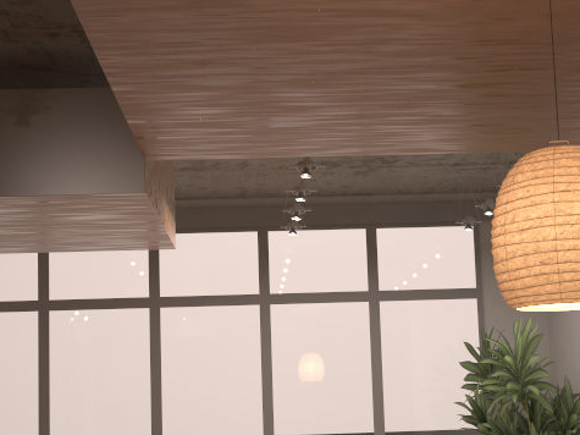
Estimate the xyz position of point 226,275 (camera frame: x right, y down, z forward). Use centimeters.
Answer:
(-59, 54, 1003)

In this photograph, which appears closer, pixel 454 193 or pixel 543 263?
pixel 543 263

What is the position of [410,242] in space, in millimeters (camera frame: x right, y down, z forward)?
(1138, 238, 10136)

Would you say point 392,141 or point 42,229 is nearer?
point 392,141

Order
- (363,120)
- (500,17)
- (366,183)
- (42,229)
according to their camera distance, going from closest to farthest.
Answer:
(500,17) < (363,120) < (42,229) < (366,183)

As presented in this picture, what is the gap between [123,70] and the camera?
415 centimetres

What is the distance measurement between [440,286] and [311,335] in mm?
1290

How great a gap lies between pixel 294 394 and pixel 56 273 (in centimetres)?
247

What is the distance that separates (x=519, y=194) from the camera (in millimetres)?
2943

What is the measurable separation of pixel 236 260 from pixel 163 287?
72cm

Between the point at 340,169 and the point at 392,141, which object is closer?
the point at 392,141

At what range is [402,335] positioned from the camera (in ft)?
32.8

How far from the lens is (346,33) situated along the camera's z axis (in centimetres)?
381

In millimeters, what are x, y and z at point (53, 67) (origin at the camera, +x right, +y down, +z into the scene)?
(-1320, -831, 6065)

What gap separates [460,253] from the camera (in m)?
10.1

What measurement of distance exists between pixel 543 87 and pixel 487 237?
18.8 feet

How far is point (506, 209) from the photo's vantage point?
298 cm

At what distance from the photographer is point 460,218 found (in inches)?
399

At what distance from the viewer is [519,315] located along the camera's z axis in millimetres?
10067

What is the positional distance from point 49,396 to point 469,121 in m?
5.98

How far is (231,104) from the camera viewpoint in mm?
4671

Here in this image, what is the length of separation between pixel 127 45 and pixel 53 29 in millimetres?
1734

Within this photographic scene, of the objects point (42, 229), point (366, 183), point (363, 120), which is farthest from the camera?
point (366, 183)
